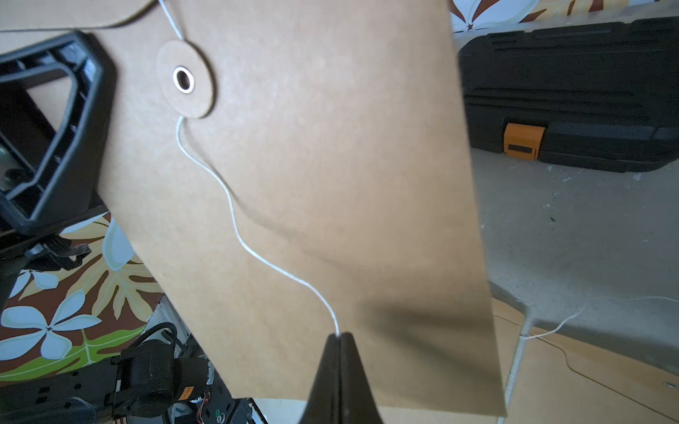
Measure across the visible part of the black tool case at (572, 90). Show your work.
True size: about 16.1 cm
Opposite edges: (567, 26), (580, 167)
Size in pixels = sqrt((580 - 567)^2 + (167 - 26)^2) = 142 px
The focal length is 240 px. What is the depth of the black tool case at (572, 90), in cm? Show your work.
Depth = focal length * true size / size in pixels = 240 * 16.1 / 142 = 27.2 cm
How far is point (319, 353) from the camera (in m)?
0.127
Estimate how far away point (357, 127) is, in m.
0.074
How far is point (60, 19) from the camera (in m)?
0.087
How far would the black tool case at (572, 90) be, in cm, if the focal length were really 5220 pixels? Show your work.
Depth = focal length * true size / size in pixels = 5220 * 16.1 / 142 = 591.8 cm
